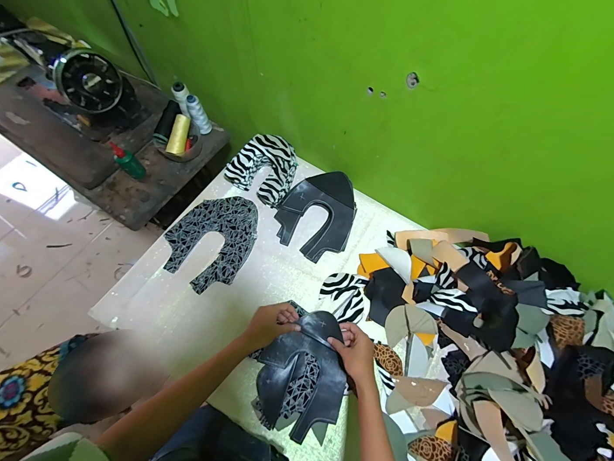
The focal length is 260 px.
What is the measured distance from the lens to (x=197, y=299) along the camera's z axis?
594 mm

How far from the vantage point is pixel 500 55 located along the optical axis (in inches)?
12.64

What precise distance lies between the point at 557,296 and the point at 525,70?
442 mm

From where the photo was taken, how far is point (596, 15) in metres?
0.26

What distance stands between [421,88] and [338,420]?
2.016 feet

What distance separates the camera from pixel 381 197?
69.9 cm

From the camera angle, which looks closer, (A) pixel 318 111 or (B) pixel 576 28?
(B) pixel 576 28

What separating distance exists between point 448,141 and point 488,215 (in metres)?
0.20

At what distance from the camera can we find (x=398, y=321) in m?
0.57

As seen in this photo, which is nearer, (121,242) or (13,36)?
(13,36)

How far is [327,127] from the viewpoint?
0.59 metres

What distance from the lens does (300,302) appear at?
59.8cm

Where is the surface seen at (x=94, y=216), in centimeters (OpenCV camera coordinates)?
(-119.4, -8.1, 145.5)

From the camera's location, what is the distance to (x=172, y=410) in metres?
0.36

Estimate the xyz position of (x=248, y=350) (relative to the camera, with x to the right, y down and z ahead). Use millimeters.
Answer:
(-104, 211, 459)

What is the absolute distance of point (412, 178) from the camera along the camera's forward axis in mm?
565

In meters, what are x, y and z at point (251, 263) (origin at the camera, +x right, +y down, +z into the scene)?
(-0.136, 0.079, 0.634)

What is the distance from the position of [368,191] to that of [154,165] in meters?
0.60

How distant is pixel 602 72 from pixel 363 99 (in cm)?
30.2

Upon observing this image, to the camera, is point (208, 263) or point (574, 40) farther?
point (208, 263)

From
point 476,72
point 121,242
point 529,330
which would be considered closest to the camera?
point 476,72

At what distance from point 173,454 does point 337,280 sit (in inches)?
16.28

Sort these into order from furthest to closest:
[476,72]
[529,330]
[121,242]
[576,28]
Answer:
[121,242], [529,330], [476,72], [576,28]
